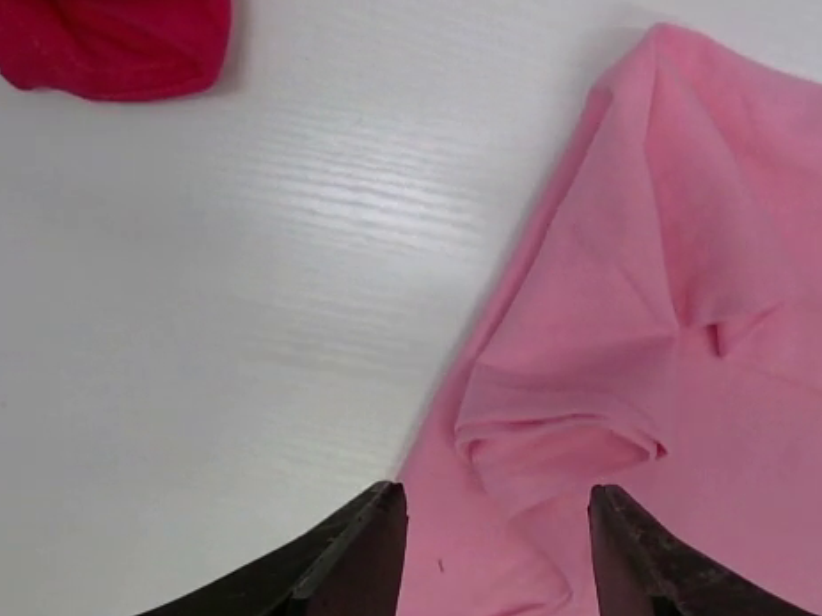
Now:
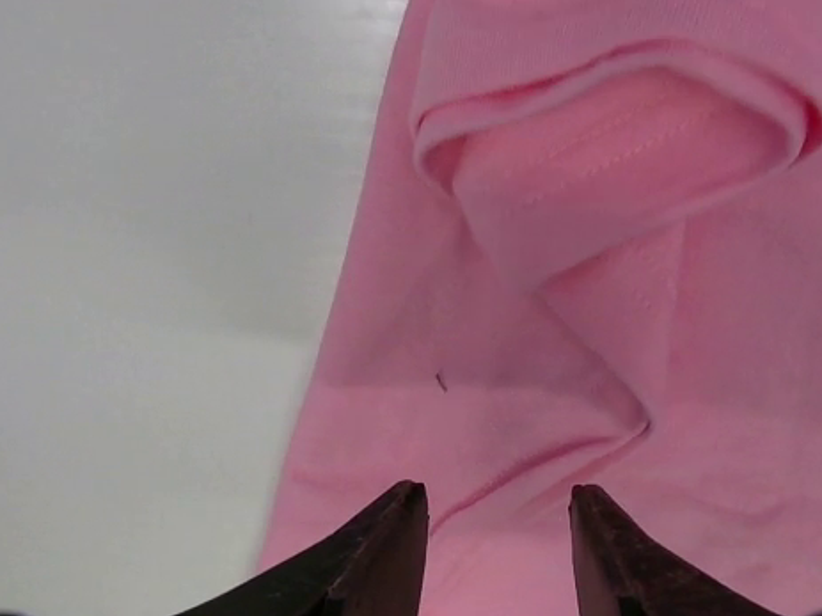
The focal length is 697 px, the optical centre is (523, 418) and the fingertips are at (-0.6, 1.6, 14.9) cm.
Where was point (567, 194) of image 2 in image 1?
[536, 468]
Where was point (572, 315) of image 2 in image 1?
[532, 530]
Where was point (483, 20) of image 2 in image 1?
[501, 383]
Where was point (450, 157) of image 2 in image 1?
[472, 442]
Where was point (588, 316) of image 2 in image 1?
[541, 531]
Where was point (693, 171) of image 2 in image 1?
[601, 459]
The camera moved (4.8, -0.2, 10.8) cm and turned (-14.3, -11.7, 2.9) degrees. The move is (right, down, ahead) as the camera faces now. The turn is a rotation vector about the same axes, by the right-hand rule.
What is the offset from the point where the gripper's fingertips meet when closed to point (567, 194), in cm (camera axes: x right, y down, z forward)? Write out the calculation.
Match in image 1: (536, 468)
Lens distortion: small
Without the rotation = (536, 468) rotated by (14.3, 11.7, -2.9) degrees = (681, 287)
Parallax in x = 681 - 567 = 114 px
Pixels from centre = 681 - 523 = 158 px
Depth = (focal length * move right - pixels from centre * move ahead) / parallax = (697 * 4.8 - 158 * 10.8) / 114 = (3345.6 - 1706.4) / 114 = 1639.2 / 114 = 14.4 cm
Right of the camera = (x - centre x) * depth / focal length = (567 - 523) * 14.4 / 697 = 0.9 cm
Down from the camera = (y - centre y) * depth / focal length = (194 - 418) * 14.4 / 697 = -4.6 cm
From the fingertips = (right, down, depth) - fingertips = (0.9, -4.6, 14.4) - (-0.6, 1.6, 14.9) = (1.5, -6.2, -0.5) cm
If I closed now, would that point be between the fingertips? no
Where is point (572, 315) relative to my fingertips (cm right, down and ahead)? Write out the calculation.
Match in image 1: (532, 530)
Lens distortion: small
Without the rotation = (532, 530) rotated by (14.3, 11.7, -2.9) degrees = (678, 351)
Parallax in x = 678 - 572 = 106 px
Pixels from centre = 678 - 523 = 155 px
Depth = (focal length * move right - pixels from centre * move ahead) / parallax = (697 * 4.8 - 155 * 10.8) / 106 = (3345.6 - 1674) / 106 = 1671.6 / 106 = 15.8 cm
Right of the camera = (x - centre x) * depth / focal length = (572 - 523) * 15.8 / 697 = 1.1 cm
Down from the camera = (y - centre y) * depth / focal length = (315 - 418) * 15.8 / 697 = -2.3 cm
From the fingertips = (right, down, depth) - fingertips = (1.1, -2.3, 15.8) - (-0.6, 1.6, 14.9) = (1.7, -3.9, 0.9) cm
If I closed now, would that point be between the fingertips? no
